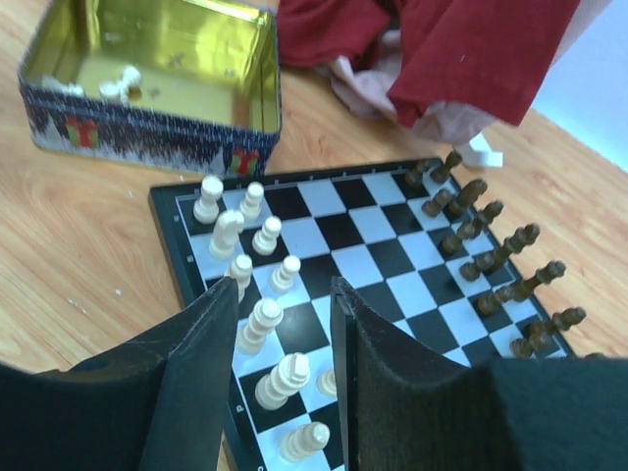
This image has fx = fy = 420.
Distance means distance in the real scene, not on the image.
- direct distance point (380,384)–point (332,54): 39 cm.
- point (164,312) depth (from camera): 26 cm.
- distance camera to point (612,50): 54 cm.
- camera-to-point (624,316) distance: 42 cm.
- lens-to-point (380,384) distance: 6 cm.
